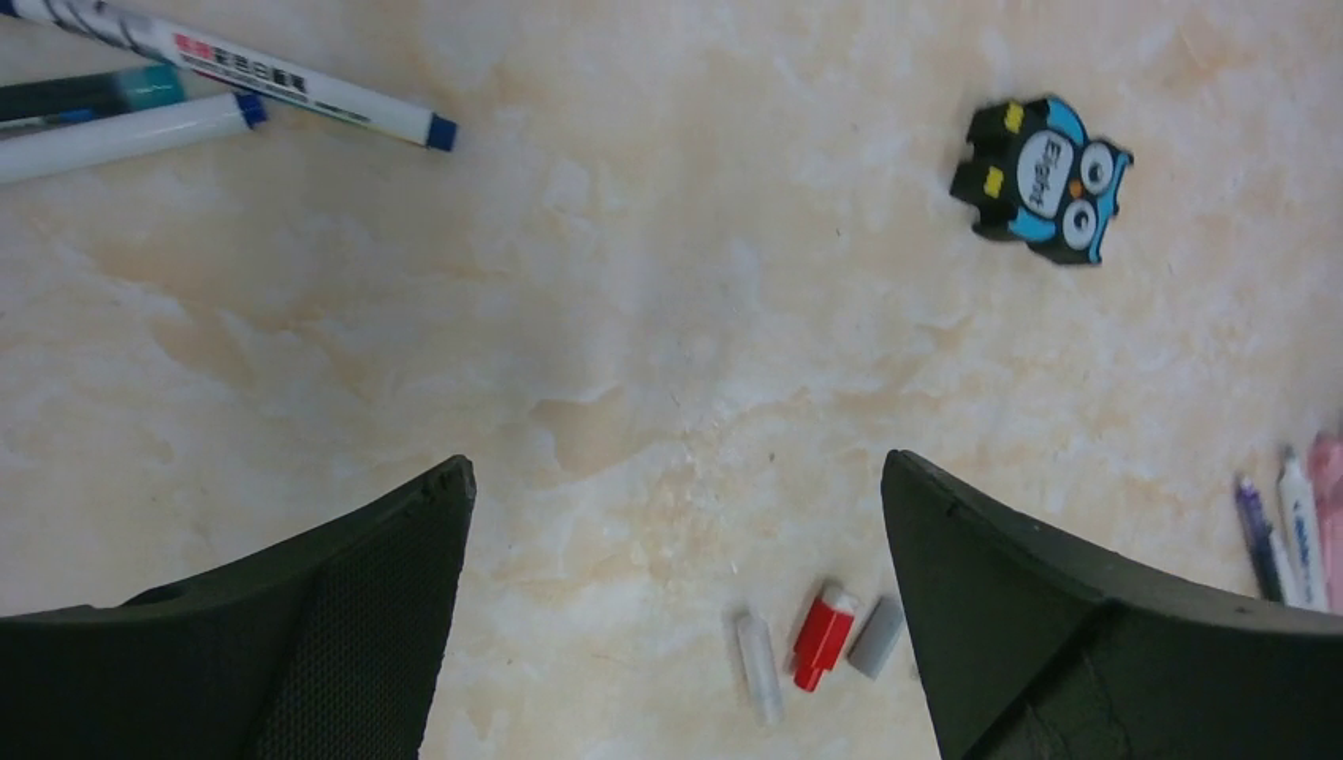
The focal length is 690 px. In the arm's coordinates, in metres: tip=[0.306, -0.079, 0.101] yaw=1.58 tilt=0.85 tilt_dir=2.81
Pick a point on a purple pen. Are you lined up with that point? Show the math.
Purple pen: pixel (1256, 526)
Where the gripper would land if lowered straight down: (591, 419)
Error right in the picture ≈ 0.351 m
Error up in the picture ≈ -0.071 m
Picture right, in the arm's axes = (cos(yaw), sin(yaw)) = (cos(1.58), sin(1.58)) = (-0.009, 1.000)
Picture up, in the arm's axes = (-sin(yaw), cos(yaw)) = (-1.000, -0.009)
Move = error right · picture right + error up · picture up = 0.351 · (-0.009, 1.000) + (-0.071) · (-1.000, -0.009) = (0.068, 0.352) m
Target = tip + move = (0.306, -0.079) + (0.068, 0.352) = (0.374, 0.273) m
Distance to move = √(0.068² + 0.352²) = 0.359 m
Lined up (within 0.02 m)? 0.359 ≥ 0.02, so no
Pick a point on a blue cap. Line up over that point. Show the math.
Blue cap: pixel (441, 138)
Where the gripper would land if lowered straight down: (591, 419)
Error right in the picture ≈ -0.046 m
Error up in the picture ≈ 0.084 m
Picture right, in the arm's axes = (cos(yaw), sin(yaw)) = (cos(1.58), sin(1.58)) = (-0.009, 1.000)
Picture up, in the arm's axes = (-sin(yaw), cos(yaw)) = (-1.000, -0.009)
Move = error right · picture right + error up · picture up = -0.046 · (-0.009, 1.000) + 0.084 · (-1.000, -0.009) = (-0.084, -0.047) m
Target = tip + move = (0.306, -0.079) + (-0.084, -0.047) = (0.222, -0.126) m
Distance to move = √((-0.084)² + (-0.047)²) = 0.096 m
Lined up before the move (within 0.02 m)? 0.096 ≥ 0.02, so no
